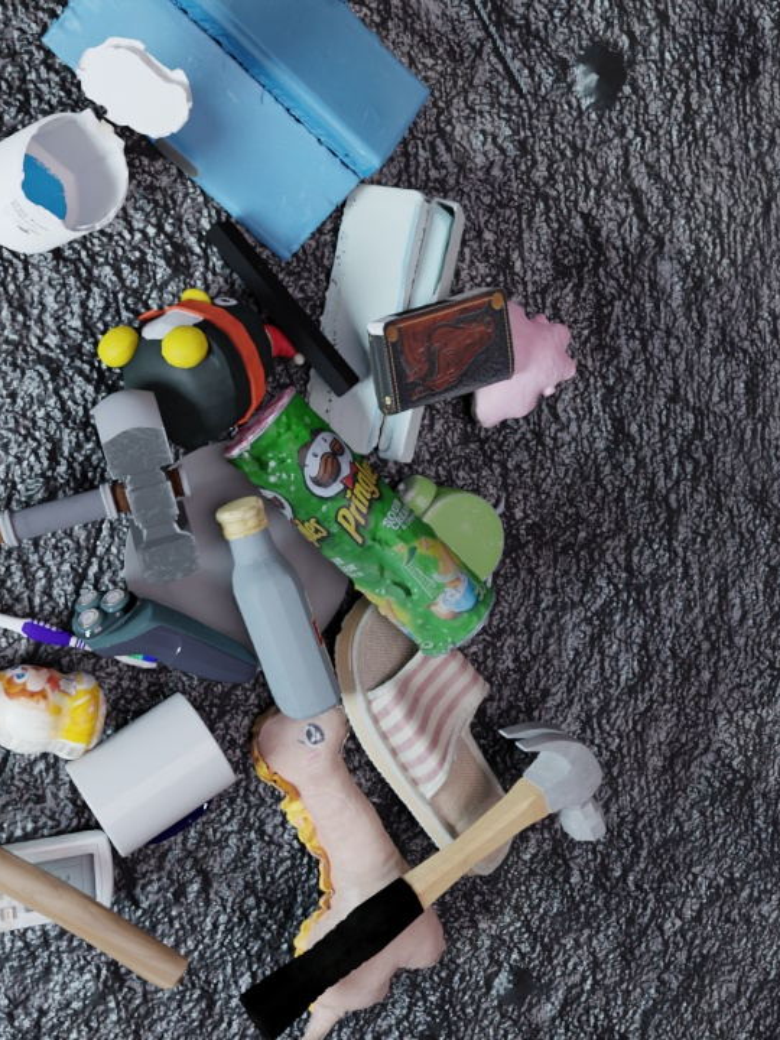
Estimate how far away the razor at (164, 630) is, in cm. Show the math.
Edges: (72, 616), (255, 658)
True size parallel to the image plane ≈ 13.6 cm
Size in pixels = sqrt((255 - 72)^2 + (658 - 616)^2) = 188 px
Focal length ≈ 1330 px
Distance = focal length * true size / size in pixels = 1330 * 13.6 / 188 = 96.2 cm
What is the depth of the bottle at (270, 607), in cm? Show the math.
Edges: (233, 500), (315, 716)
True size parallel to the image plane ≈ 16.8 cm
Size in pixels = sqrt((315 - 233)^2 + (716 - 500)^2) = 231 px
Distance = focal length * true size / size in pixels = 1330 * 16.8 / 231 = 96.7 cm
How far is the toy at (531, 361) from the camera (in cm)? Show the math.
Edges: (538, 313), (497, 424)
True size parallel to the image plane ≈ 9.3 cm
Size in pixels = sqrt((538 - 497)^2 + (424 - 313)^2) = 118 px
Distance = focal length * true size / size in pixels = 1330 * 9.3 / 118 = 104.8 cm
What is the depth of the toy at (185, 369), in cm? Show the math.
Edges: (146, 312), (244, 423)
True size parallel to the image plane ≈ 10.4 cm
Size in pixels = sqrt((244 - 146)^2 + (423 - 312)^2) = 148 px
Distance = focal length * true size / size in pixels = 1330 * 10.4 / 148 = 93.5 cm
